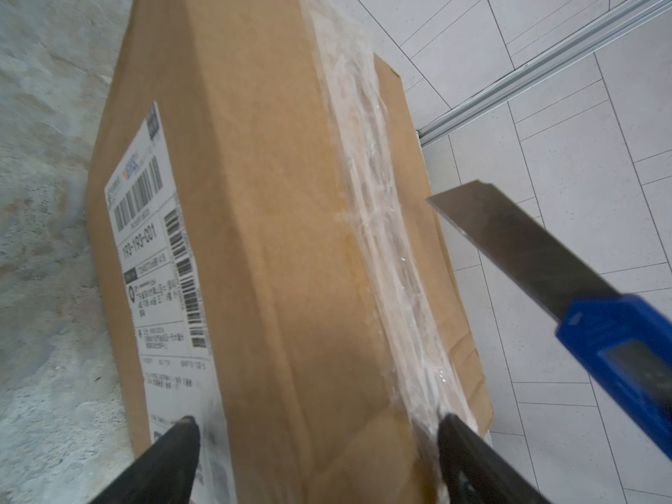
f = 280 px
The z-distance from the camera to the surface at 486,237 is 98 millimeters.
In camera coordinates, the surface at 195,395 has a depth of 87 millimeters.
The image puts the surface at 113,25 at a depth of 213 millimeters.
